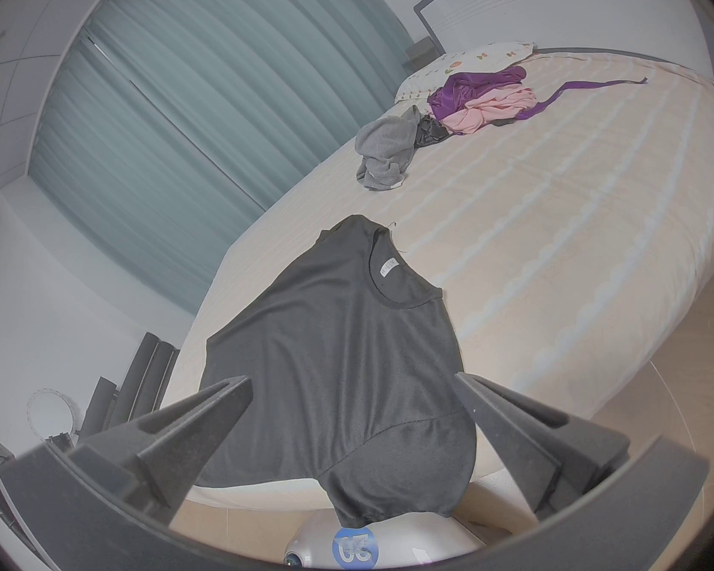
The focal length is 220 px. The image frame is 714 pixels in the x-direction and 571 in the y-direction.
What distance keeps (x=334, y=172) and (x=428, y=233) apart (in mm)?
701

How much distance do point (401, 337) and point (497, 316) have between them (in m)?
0.11

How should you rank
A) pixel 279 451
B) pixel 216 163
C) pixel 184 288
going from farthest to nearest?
pixel 184 288
pixel 216 163
pixel 279 451

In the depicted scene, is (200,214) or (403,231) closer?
(403,231)

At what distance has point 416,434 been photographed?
185 mm

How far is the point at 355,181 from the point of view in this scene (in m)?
0.65

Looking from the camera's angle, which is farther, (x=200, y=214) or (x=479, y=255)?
(x=200, y=214)

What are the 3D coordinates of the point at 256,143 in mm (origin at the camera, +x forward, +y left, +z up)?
(1317, 724, 1015)

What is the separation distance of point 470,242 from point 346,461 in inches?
11.95

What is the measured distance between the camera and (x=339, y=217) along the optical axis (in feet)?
1.85

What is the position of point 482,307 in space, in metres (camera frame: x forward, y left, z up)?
(0.224, -0.136, -0.026)

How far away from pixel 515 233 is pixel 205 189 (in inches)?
77.67

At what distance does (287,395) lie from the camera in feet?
1.01

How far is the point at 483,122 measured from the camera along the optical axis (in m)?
0.40

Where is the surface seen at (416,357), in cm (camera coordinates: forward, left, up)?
(23.3, -6.4, -7.8)

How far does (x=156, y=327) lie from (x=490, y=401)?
2.79m

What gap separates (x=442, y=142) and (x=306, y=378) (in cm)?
59.4

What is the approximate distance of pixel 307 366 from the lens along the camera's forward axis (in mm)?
322

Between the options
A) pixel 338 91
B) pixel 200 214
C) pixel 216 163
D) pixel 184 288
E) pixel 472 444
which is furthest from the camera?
pixel 184 288

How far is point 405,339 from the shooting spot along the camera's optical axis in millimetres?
254

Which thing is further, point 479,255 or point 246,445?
point 246,445

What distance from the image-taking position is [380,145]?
47.2 cm

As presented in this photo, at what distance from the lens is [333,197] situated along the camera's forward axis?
680 millimetres
